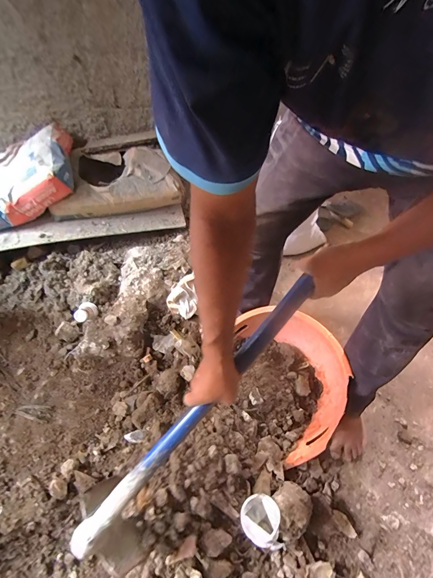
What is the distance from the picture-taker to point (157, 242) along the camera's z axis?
1255 mm

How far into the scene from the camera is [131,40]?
3.310ft

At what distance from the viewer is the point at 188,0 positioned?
165 millimetres

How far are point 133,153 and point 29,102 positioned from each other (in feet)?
1.404

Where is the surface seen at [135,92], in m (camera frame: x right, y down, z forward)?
(-0.328, -0.799, 1.158)

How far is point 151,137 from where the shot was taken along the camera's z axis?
1.250m

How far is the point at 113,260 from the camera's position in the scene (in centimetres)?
118.8

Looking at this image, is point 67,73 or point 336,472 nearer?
point 336,472

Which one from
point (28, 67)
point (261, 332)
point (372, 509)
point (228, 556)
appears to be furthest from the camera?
point (28, 67)

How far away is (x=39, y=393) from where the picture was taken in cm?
87.4

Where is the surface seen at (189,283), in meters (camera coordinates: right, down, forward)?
(-0.101, -0.022, 1.060)

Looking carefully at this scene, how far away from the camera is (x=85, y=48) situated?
1.037 metres

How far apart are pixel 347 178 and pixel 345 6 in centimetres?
38.8

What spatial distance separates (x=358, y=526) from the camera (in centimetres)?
70.1

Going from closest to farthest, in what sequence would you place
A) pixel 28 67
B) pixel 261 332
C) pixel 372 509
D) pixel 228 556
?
1. pixel 261 332
2. pixel 228 556
3. pixel 372 509
4. pixel 28 67

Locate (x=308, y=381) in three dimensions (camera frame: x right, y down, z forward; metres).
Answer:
(0.285, 0.285, 0.882)

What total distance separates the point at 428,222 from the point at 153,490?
73.1cm

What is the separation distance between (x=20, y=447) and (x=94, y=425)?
19.6 cm

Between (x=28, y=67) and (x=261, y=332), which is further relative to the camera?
(x=28, y=67)

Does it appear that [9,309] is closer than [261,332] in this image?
No

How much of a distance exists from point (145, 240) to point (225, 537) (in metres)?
1.048

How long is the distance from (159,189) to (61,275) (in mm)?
520

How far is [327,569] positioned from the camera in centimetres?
62.6
